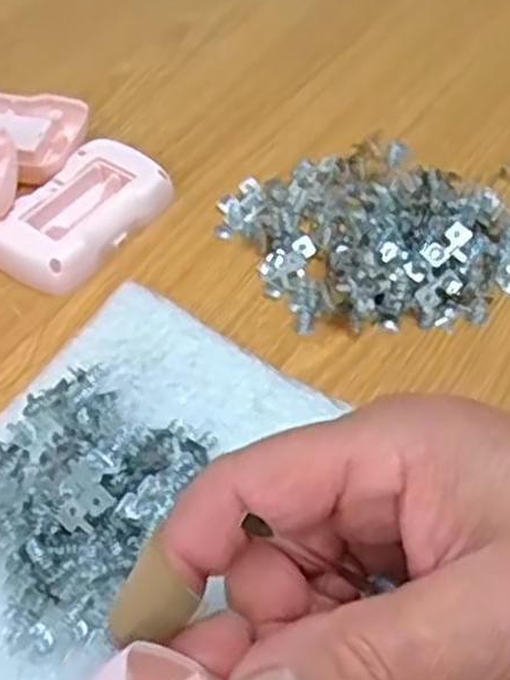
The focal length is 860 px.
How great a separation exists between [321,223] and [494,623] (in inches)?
9.58

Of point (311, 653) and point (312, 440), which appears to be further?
point (312, 440)

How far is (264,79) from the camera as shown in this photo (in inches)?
19.09

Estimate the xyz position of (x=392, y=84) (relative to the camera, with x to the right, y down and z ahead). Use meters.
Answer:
(0.076, -0.141, 0.477)

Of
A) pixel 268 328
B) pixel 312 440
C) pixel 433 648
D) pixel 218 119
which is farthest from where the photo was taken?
pixel 218 119

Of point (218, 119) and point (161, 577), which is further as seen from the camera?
point (218, 119)

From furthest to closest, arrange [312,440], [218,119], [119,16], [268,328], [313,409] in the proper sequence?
[119,16]
[218,119]
[268,328]
[313,409]
[312,440]

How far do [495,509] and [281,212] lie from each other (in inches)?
9.22

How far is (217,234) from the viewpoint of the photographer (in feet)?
1.319

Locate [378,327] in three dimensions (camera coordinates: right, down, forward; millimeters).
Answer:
(52, -5, 366)

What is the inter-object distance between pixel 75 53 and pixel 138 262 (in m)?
0.172

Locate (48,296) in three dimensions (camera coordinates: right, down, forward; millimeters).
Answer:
(-91, -19, 378)

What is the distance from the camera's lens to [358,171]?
0.421 metres

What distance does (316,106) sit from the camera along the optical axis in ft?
1.545

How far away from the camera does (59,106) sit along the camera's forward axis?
1.454ft

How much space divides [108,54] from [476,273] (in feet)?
0.839

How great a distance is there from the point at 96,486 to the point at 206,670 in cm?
9.7

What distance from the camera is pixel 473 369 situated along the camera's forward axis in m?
0.356

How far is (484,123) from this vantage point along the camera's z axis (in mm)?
457

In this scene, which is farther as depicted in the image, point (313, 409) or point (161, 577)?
point (313, 409)

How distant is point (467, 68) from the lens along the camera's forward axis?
1.570 ft

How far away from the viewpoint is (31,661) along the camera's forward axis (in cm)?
26.9

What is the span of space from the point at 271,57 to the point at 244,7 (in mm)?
53
